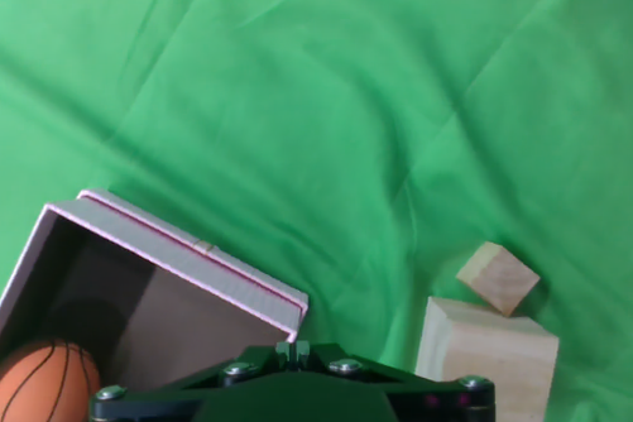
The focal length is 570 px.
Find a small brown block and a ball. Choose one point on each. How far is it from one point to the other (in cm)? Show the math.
Small brown block: at (497, 276), depth ≈ 34.5 cm
Ball: at (44, 383), depth ≈ 31.4 cm
Difference in the image plane ≈ 26.4 cm
Depth difference = 34.5 − 31.4 = 3.1 cm
Straight-line distance = √(difference in the image plane² + depth difference²) = √(26.4² + 3.1²) = 26.6 cm
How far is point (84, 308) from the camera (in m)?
0.367
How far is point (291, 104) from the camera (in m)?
0.368
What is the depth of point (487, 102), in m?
0.368
